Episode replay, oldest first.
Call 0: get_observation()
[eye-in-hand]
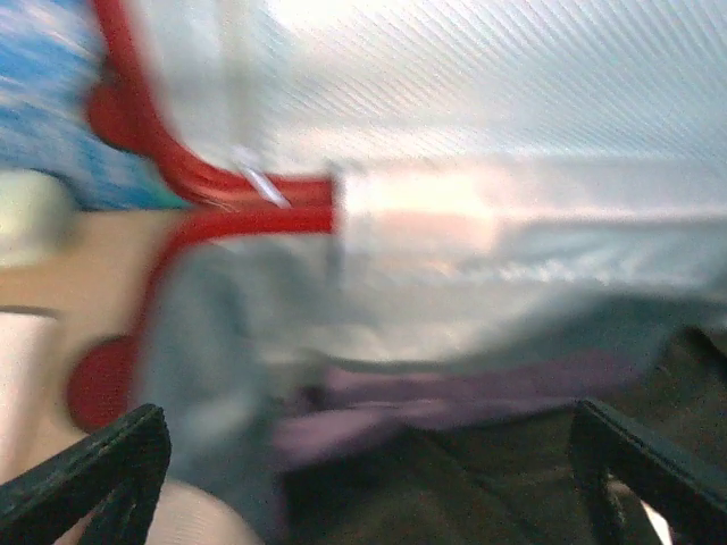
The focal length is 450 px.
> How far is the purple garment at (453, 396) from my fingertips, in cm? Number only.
17.2
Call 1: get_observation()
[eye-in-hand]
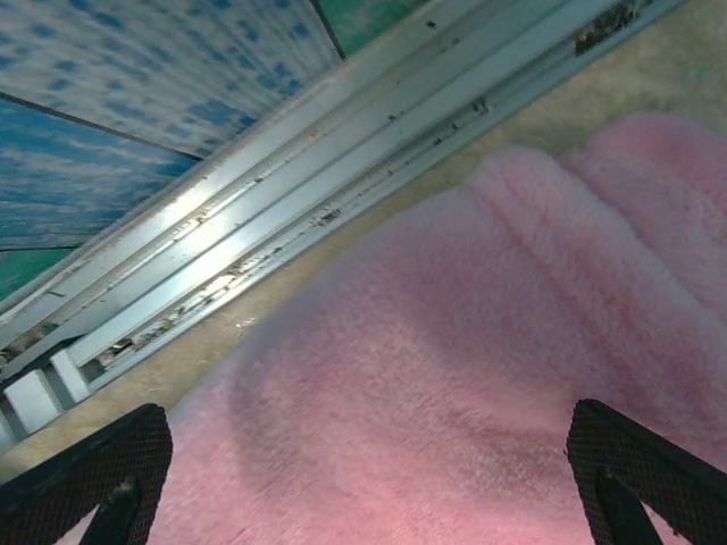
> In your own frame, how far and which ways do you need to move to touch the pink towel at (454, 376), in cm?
right: 2.0 / up: 0.4 / forward: 1.2
